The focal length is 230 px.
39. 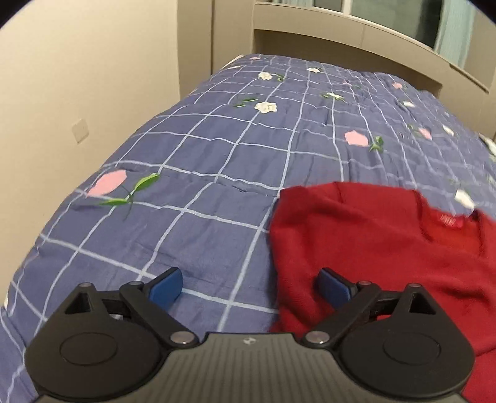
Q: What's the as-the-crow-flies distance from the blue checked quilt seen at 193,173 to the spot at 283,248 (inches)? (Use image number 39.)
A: About 5.1 in apart.
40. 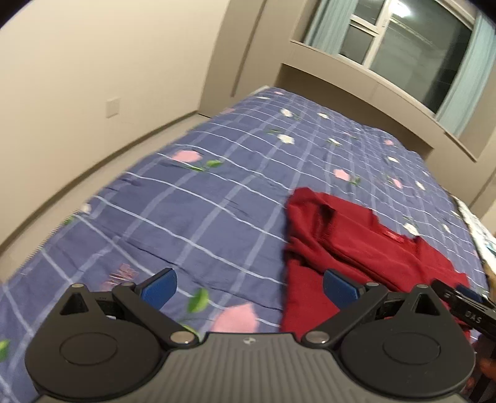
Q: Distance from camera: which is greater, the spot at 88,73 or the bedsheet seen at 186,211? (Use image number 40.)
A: The spot at 88,73, I'd say.
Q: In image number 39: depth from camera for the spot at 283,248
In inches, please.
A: It's roughly 6.4 in from the lens.
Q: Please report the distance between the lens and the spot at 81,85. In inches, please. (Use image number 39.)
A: The camera is 26.6 in from the spot at 81,85.
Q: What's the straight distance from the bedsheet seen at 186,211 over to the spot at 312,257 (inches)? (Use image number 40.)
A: About 6.3 in.
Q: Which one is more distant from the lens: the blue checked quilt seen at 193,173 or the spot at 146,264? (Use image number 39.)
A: The blue checked quilt seen at 193,173 sits farther back.
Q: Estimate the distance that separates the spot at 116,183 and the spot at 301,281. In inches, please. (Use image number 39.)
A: Looks like 8.1 in.
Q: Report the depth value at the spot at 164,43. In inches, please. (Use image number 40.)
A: Roughly 37.2 in.
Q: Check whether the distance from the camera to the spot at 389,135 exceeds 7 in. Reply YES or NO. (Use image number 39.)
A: YES
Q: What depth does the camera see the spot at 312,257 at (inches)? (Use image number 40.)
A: Roughly 10.1 in.
